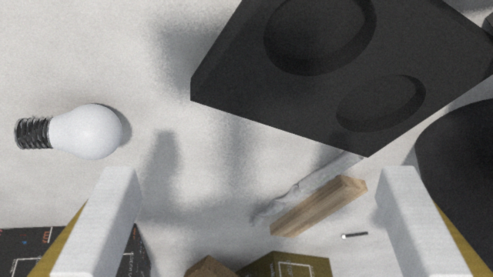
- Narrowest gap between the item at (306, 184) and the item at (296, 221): 0.011 meters
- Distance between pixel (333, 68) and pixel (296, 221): 0.158 meters
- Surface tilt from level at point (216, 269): 90°
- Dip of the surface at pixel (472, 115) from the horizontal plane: 82°
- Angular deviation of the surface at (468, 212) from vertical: 8°
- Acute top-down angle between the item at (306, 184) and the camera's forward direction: 38°
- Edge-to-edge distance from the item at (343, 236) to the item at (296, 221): 0.050 meters
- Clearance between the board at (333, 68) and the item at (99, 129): 0.035 meters
